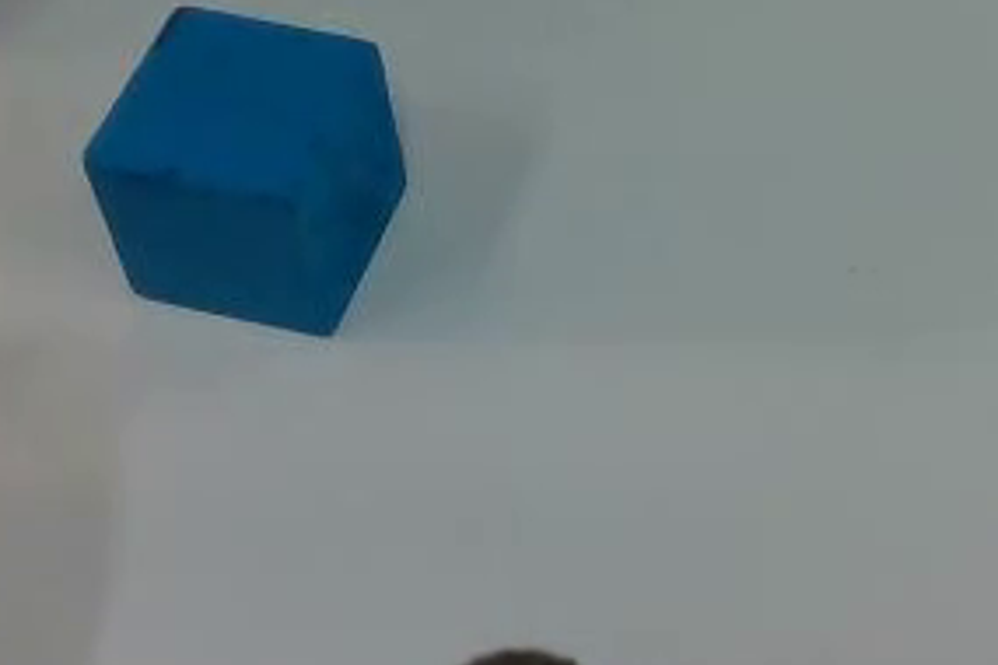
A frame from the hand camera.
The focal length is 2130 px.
[request] Depth estimate for the blue cube, please. Use cm.
[reply] about 44.9cm
[request] Before I do anything, I need to know how wide the blue cube is. Use cm.
[reply] about 7.3cm
